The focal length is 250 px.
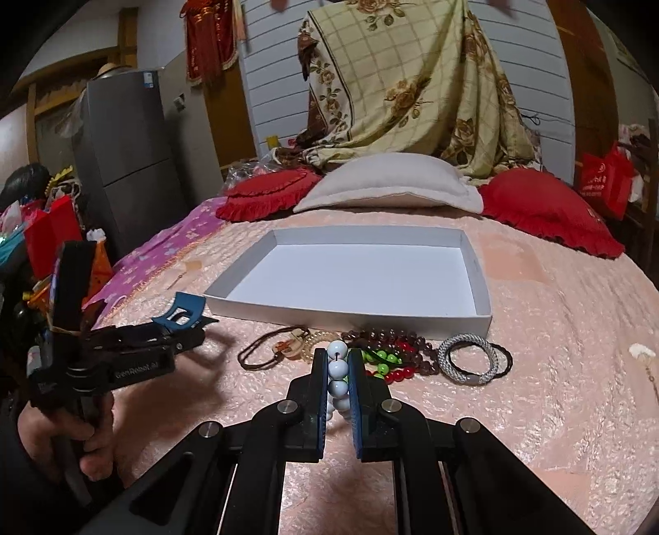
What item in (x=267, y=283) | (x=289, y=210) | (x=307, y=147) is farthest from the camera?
(x=307, y=147)

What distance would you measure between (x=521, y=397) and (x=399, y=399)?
109mm

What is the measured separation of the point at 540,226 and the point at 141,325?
0.66 meters

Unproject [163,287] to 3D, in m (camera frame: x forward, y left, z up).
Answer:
(0.420, 0.328, 0.010)

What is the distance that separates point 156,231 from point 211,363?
1487mm

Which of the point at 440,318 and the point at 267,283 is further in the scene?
the point at 267,283

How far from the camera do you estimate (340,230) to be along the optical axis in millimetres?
423

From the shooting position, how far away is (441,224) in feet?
1.48

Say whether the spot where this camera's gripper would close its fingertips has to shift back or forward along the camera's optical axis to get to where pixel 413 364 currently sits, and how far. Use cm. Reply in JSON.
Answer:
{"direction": "forward", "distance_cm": 7.2}

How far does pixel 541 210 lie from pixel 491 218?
0.402 feet

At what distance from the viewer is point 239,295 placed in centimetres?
35.0

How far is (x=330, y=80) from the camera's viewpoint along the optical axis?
33.82 inches

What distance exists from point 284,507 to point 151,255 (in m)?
0.75

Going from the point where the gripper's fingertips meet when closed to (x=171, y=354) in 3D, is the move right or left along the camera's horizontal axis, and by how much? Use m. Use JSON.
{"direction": "left", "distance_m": 0.115}

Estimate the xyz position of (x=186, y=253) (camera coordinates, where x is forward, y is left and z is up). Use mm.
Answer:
(549, 356, 96)

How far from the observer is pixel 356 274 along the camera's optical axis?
1.142 feet

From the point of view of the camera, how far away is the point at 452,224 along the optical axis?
1.452 feet

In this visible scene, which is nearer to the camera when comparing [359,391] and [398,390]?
[359,391]

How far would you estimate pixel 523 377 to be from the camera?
17.0 centimetres

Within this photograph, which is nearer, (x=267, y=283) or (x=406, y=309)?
(x=406, y=309)

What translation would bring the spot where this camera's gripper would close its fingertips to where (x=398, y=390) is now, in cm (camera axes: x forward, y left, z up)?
(6.4, -5.4, -4.4)

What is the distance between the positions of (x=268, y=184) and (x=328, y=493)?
69.6 cm

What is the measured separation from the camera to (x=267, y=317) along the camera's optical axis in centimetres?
28.4

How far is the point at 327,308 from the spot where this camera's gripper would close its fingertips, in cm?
16.9

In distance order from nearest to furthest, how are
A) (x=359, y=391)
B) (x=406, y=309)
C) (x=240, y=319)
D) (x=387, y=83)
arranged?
1. (x=359, y=391)
2. (x=406, y=309)
3. (x=240, y=319)
4. (x=387, y=83)

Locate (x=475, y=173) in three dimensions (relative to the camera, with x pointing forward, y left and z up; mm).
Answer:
(848, -596, 497)

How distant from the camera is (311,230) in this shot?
1.445 feet
